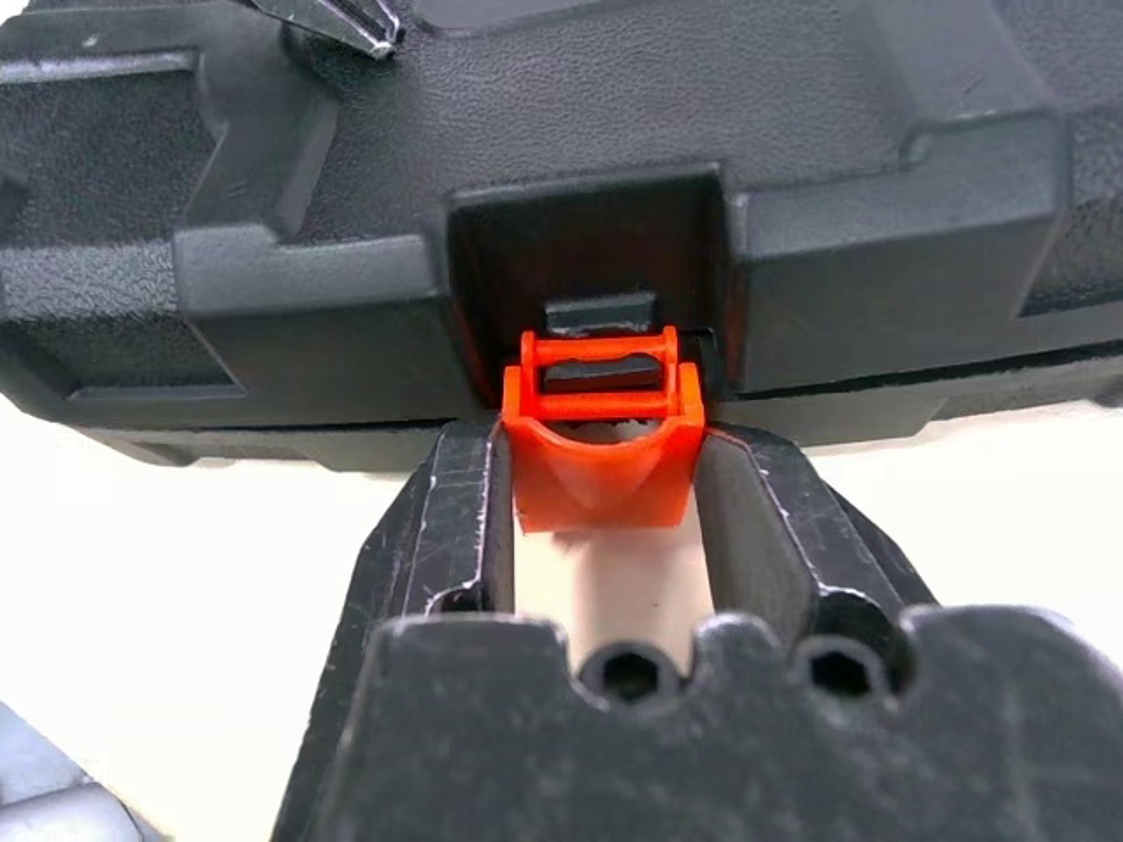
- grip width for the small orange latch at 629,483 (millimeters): 27
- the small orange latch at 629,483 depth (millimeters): 104
